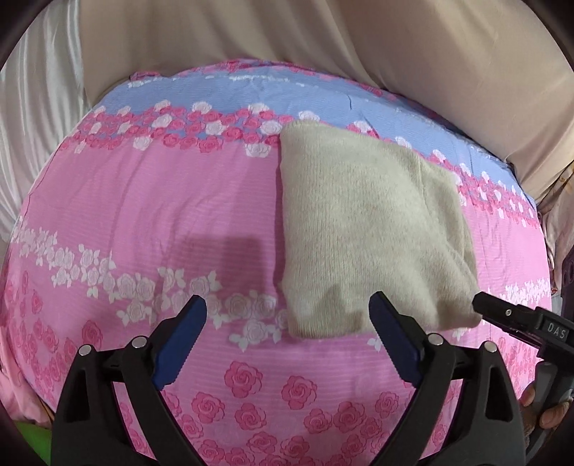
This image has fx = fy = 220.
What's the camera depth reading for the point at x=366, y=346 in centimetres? ~19.3 centimetres
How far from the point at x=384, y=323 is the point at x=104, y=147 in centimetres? ~41.7 centimetres
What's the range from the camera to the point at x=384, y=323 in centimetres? ~9.3 centimetres
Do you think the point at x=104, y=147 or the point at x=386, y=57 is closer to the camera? the point at x=104, y=147
